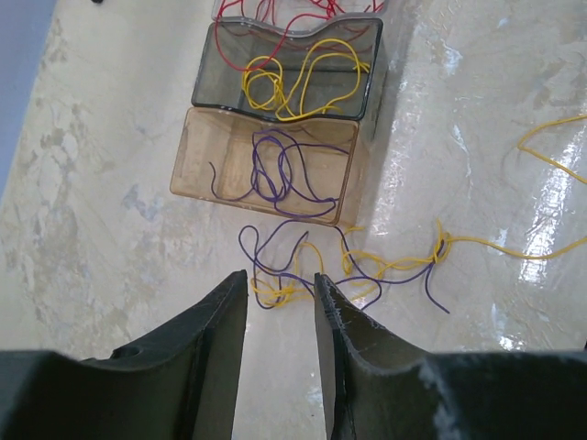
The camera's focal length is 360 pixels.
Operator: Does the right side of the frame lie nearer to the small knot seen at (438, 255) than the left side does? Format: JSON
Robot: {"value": "yes"}
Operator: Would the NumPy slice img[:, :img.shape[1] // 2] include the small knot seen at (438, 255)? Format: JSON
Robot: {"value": "no"}
